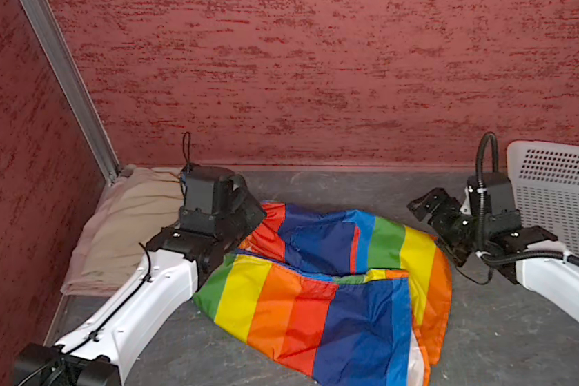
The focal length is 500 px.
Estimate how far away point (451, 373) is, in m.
0.916
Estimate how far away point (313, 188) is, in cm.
122.5
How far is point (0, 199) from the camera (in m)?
0.857
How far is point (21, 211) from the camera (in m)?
0.918
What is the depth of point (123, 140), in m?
1.224
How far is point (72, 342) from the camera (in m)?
0.469
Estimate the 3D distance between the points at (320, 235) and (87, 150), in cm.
62.9
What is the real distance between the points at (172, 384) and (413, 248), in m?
0.520
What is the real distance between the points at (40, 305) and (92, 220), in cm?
20.8
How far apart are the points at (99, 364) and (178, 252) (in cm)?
18.6
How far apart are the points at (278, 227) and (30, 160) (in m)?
0.492
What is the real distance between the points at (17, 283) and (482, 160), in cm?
83.4
